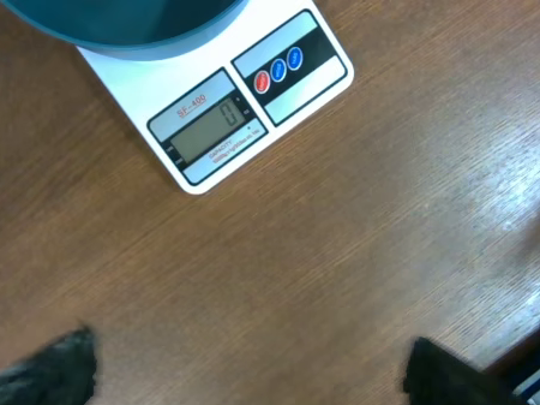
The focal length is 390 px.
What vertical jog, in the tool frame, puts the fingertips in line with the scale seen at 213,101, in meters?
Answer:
For the arm to point straight at the scale seen at 213,101, its up/down shift in the gripper's frame is 0.024 meters up.
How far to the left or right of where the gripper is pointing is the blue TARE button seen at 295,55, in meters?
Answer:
In the left-right direction, the blue TARE button seen at 295,55 is displaced from the claw by 0.027 meters right.
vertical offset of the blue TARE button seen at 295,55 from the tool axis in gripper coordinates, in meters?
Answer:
The up/down move of the end effector in its own frame that lines it up with the blue TARE button seen at 295,55 is 0.053 meters up.
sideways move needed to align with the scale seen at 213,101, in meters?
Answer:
Laterally, the scale seen at 213,101 lies away from the gripper tips by 0.031 meters left.
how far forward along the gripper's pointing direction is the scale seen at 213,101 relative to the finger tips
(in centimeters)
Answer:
The scale seen at 213,101 lies ahead of the gripper tips, along the gripper axis, by 21.0 centimeters.
